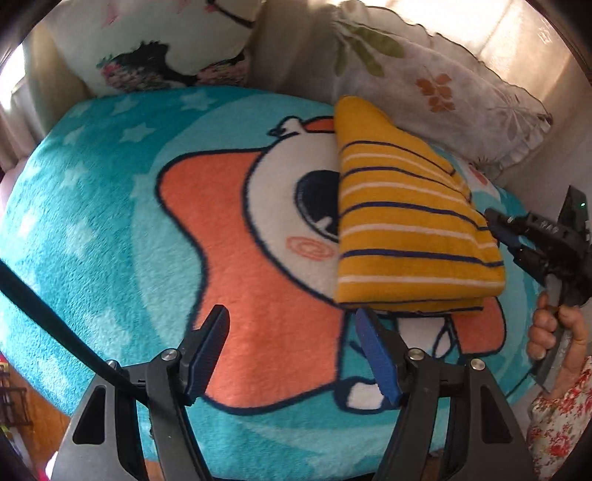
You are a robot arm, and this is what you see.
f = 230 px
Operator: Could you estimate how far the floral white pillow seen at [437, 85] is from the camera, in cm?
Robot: Approximately 23.0 centimeters
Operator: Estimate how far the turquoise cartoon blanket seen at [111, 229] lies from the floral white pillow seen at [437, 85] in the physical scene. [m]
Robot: Approximately 0.478 meters
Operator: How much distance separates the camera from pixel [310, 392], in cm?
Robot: Approximately 16.5 centimeters
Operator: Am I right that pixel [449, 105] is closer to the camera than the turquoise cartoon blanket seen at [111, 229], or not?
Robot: No
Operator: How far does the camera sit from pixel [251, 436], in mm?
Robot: Approximately 139 millimeters
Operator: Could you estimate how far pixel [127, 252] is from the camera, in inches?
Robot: Approximately 7.0 inches
